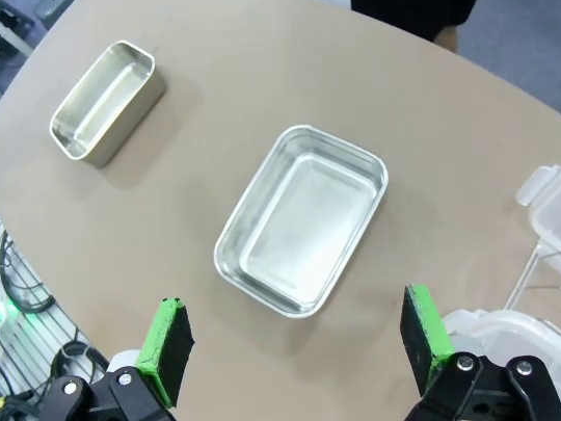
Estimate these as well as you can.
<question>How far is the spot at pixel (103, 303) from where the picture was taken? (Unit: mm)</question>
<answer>I'd estimate 470 mm.</answer>
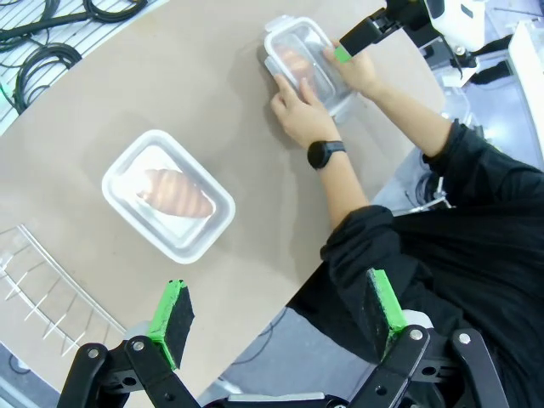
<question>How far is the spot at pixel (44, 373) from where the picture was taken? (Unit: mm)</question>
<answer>I'd estimate 398 mm.</answer>
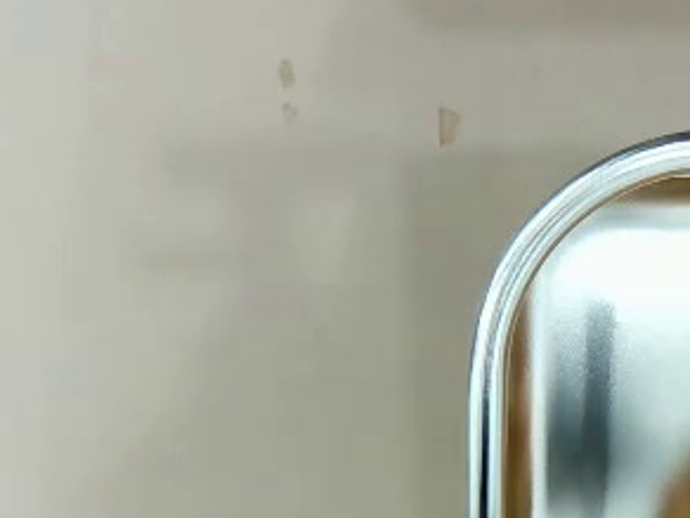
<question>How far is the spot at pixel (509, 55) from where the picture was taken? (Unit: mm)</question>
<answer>I'd estimate 288 mm.</answer>
